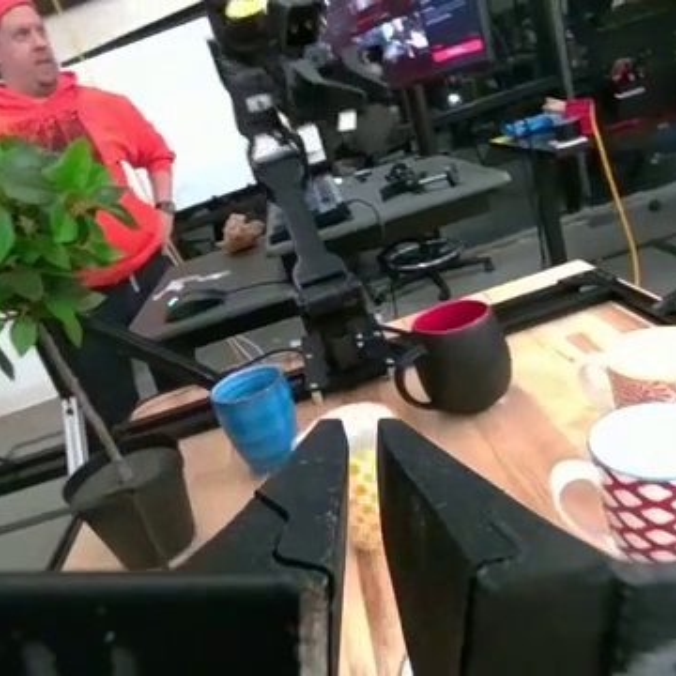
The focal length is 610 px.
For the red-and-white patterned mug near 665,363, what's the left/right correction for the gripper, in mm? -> 256 to the right
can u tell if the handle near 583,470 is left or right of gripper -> right
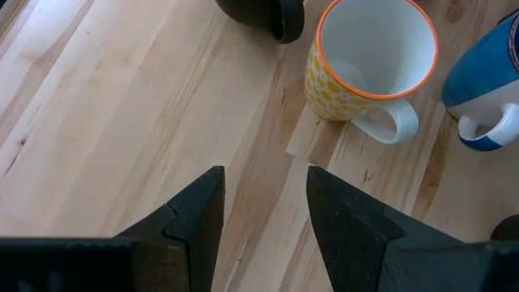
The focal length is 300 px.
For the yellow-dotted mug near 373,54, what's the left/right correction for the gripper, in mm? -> 108 to the right
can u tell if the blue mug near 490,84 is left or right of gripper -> right
